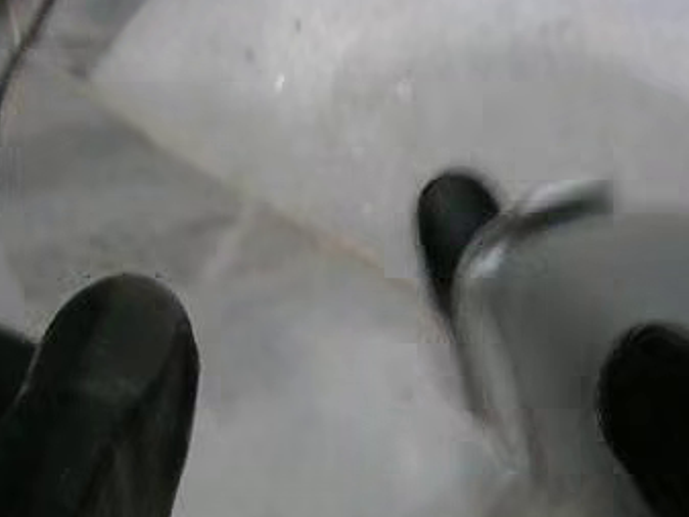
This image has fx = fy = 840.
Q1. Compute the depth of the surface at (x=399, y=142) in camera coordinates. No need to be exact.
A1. About 61 centimeters

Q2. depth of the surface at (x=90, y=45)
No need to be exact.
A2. About 63 centimeters

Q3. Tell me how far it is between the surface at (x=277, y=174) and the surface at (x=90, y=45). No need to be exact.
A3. About 17 centimeters

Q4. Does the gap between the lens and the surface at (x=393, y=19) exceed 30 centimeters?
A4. Yes

